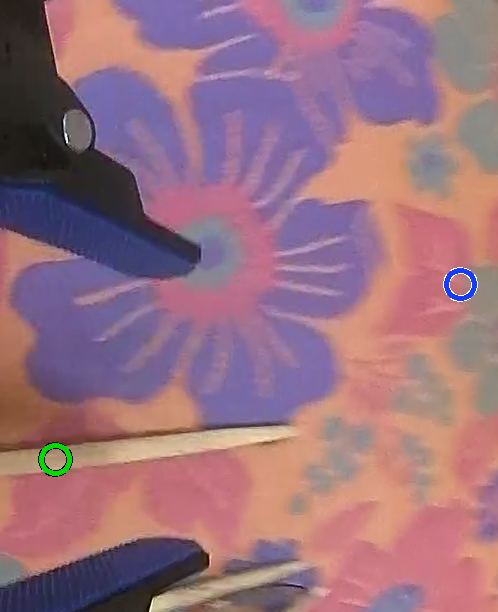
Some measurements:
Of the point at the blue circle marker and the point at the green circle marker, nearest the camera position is the point at the green circle marker.
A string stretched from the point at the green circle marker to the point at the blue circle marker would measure 16.2 cm.
